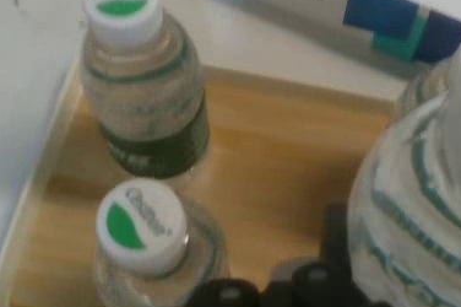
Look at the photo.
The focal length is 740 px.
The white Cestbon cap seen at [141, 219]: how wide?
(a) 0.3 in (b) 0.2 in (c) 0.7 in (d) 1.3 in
d
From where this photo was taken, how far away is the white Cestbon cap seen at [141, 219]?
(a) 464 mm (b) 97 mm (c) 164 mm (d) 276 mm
d
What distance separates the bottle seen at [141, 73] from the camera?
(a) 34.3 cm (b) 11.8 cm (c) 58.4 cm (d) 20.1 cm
a
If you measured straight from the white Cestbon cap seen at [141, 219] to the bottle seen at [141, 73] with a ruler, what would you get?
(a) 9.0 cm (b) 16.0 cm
a
